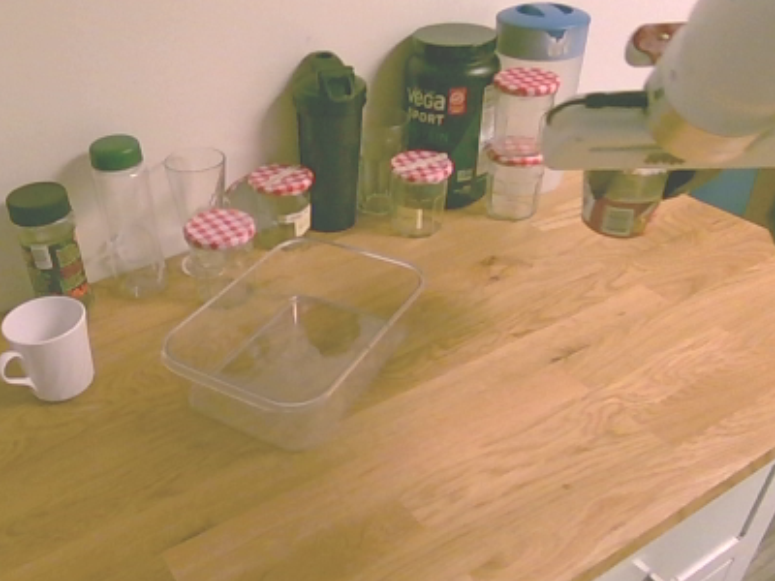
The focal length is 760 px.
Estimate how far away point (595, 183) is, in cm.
65.7
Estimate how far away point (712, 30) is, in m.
0.409
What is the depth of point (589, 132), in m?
0.547
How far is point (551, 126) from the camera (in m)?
0.565
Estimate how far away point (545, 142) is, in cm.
57.5
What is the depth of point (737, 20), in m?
0.392
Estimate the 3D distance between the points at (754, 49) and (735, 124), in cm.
8.2
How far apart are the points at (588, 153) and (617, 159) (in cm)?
2.7
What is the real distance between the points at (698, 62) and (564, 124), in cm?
12.6
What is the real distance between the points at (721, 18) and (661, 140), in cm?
12.3
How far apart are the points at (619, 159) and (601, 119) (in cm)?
5.4
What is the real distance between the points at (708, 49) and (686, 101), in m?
0.055
